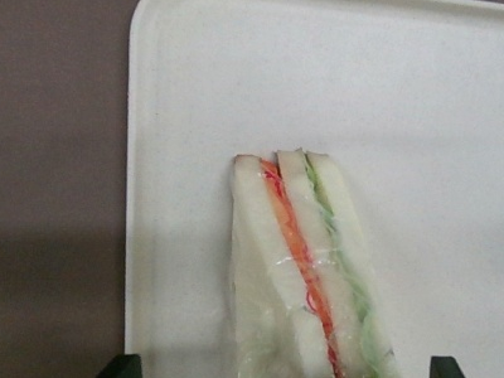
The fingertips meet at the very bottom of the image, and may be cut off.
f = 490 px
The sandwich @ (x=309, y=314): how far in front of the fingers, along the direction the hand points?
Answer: about 2.4 cm
